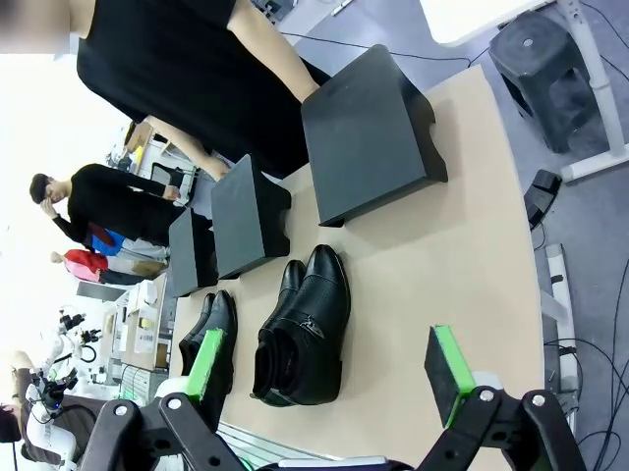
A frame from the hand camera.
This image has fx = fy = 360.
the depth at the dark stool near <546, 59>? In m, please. 0.808 m.
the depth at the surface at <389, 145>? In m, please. 0.493 m.
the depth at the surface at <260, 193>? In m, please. 0.761 m.
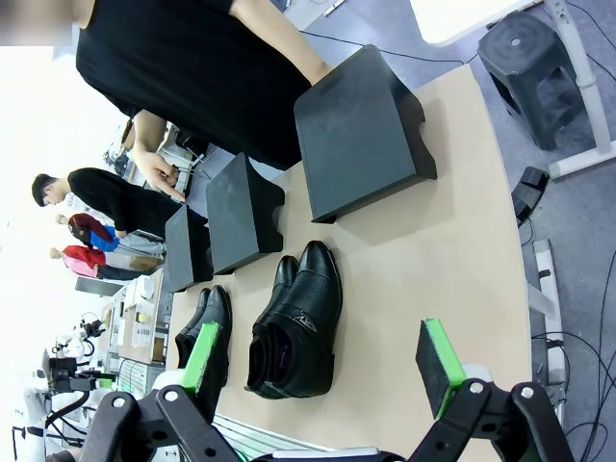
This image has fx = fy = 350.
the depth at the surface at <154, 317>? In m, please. 2.061 m.
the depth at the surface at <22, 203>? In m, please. 3.497 m.
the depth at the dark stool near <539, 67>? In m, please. 0.826 m.
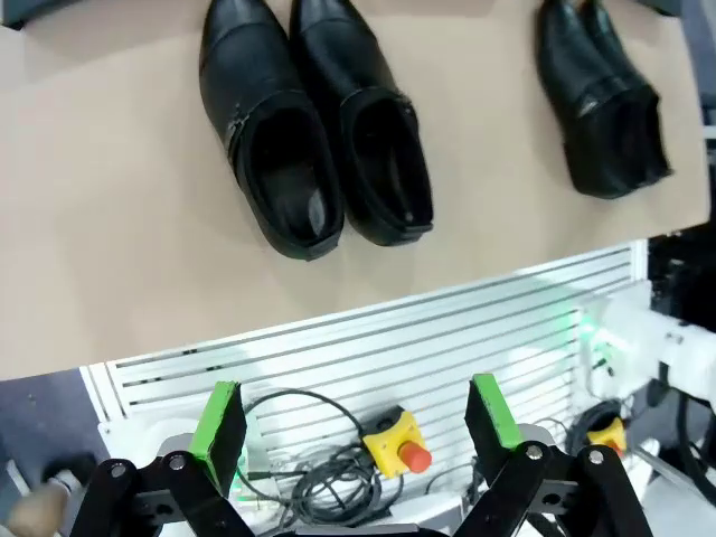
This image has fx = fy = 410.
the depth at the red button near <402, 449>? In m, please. 0.529 m.
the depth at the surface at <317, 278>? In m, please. 0.395 m.
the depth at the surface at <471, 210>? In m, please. 0.429 m.
